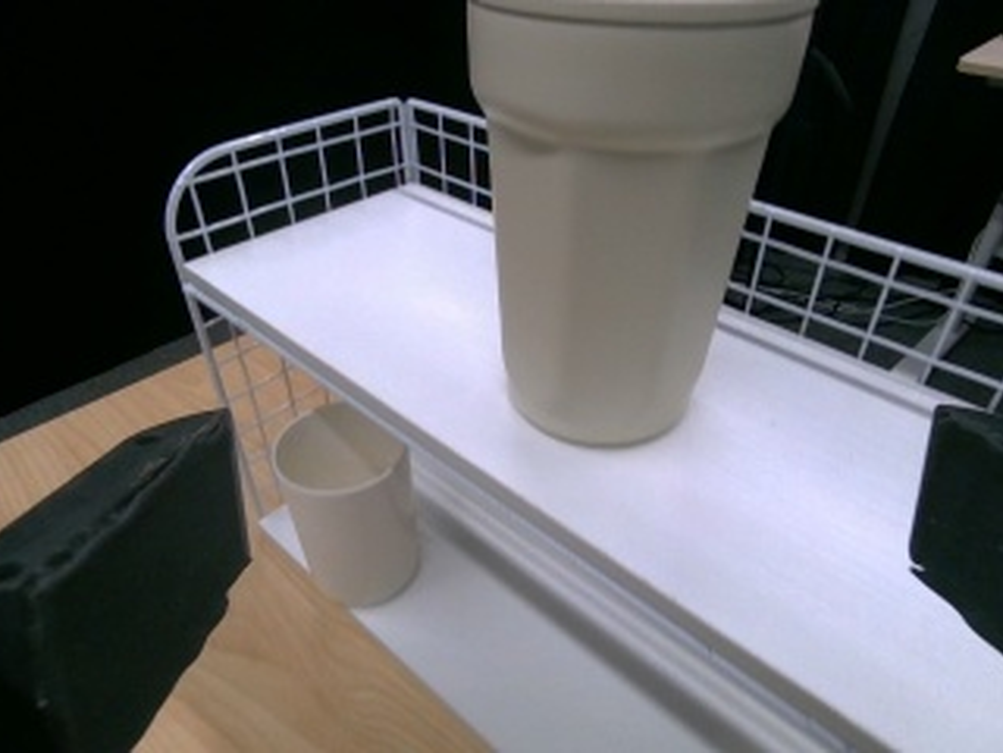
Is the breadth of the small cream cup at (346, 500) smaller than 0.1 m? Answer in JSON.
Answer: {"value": true}
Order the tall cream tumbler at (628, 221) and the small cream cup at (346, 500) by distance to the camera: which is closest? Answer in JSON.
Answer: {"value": "tall cream tumbler"}
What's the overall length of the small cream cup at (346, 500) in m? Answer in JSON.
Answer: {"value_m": 0.115}
